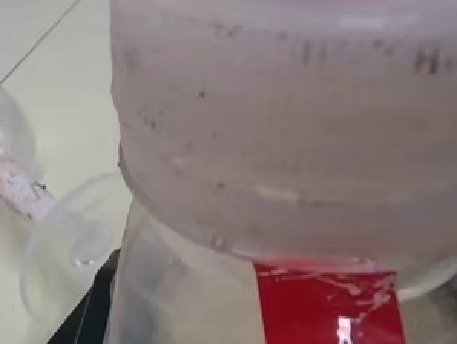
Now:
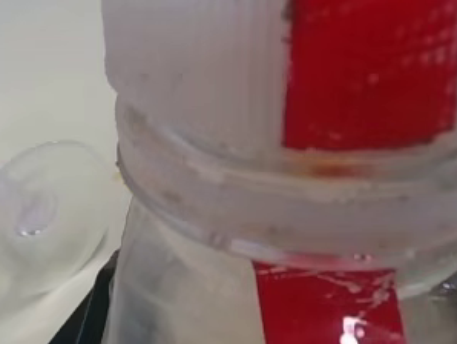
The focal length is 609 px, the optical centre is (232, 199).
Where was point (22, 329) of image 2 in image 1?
out of view
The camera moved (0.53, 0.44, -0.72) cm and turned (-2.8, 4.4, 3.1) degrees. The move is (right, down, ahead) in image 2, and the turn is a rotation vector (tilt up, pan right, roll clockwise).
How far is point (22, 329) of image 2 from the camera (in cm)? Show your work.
In image 1: out of view, so can't triangulate
Depth ≈ 24.6 cm
